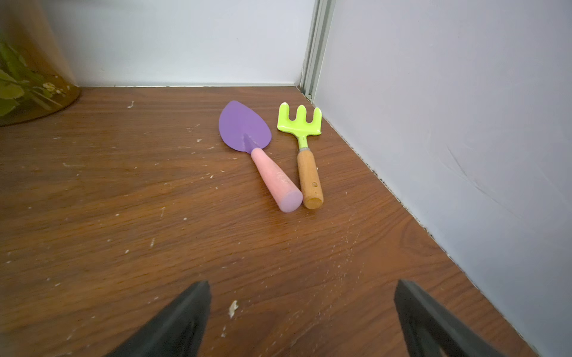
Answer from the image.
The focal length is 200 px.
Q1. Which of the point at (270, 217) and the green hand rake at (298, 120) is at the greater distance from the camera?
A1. the green hand rake at (298, 120)

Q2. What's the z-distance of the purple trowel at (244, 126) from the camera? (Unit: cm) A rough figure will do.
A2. approx. 32 centimetres

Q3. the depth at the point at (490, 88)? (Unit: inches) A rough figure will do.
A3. approx. 8 inches

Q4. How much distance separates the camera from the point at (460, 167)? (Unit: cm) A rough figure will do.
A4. approx. 24 centimetres

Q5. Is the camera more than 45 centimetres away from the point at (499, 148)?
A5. no

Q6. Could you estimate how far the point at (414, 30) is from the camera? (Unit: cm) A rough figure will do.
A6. approx. 27 centimetres

